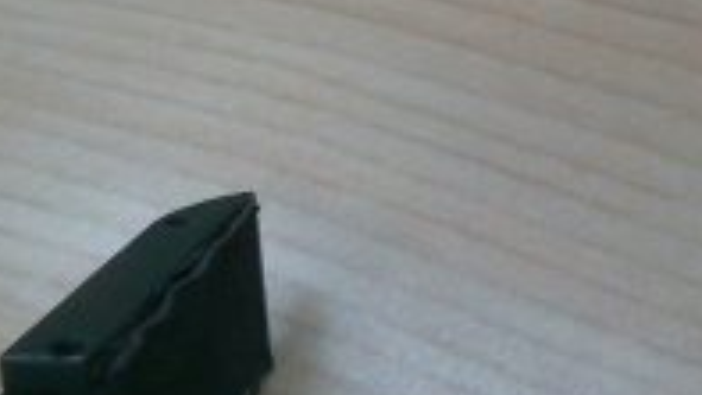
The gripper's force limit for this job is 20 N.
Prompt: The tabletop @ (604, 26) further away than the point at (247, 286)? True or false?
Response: true

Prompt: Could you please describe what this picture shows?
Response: A dark, angular piece with small holes in its top, likely a gripper finger, sits at the lower left above a pale surface with wood-like grain.

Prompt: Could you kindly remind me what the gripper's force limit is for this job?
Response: 20 N

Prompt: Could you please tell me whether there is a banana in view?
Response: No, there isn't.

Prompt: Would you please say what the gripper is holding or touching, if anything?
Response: The gripper doesn't appear to be holding anything in view.

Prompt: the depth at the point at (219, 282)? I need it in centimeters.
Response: ~8.3 cm

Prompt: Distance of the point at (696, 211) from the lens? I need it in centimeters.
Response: ~10.6 cm

